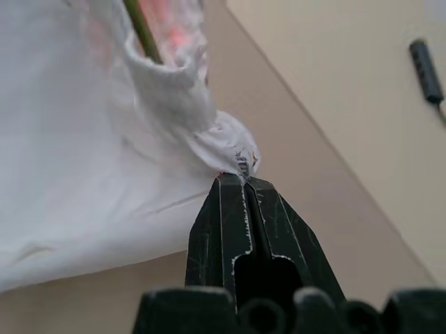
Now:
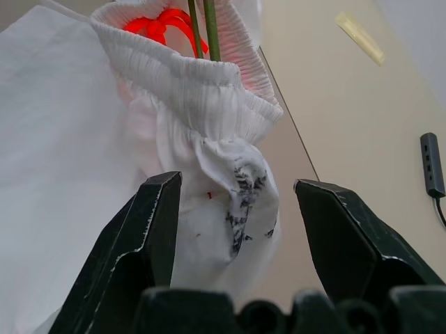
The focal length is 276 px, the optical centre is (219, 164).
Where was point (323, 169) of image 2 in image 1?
[305, 97]
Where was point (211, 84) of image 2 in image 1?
moved
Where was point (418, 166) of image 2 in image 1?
[410, 76]
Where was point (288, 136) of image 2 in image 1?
[262, 72]
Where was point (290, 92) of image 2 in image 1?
[257, 29]
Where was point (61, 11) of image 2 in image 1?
out of view
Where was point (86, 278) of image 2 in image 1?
on the gripper
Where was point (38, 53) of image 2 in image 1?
out of view
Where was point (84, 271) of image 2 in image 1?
on the gripper
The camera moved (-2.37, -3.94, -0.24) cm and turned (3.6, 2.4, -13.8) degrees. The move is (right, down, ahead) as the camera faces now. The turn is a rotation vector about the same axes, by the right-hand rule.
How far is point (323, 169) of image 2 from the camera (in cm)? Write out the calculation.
Same point in image 1: (305, 97)
Lens distortion: small
With the camera's turn undone = (305, 97) rotated by (-3.6, -2.4, 13.8) degrees = (303, 136)
Parallax in y = 136 - 169 = -33 px
Pixels from centre = 136 - 164 = -28 px
Depth = (focal length * move down - pixels from centre * move ahead) / parallax = (276 * (-3.94) - (-28) * (-0.24)) / (-33) = (-1087.44 - 6.72) / (-33) = -1094.16 / (-33) = 33.2 cm
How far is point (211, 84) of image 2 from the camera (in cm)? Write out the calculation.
Same point in image 1: it moved, so can't triangulate
Depth by eye: about 10.5 cm
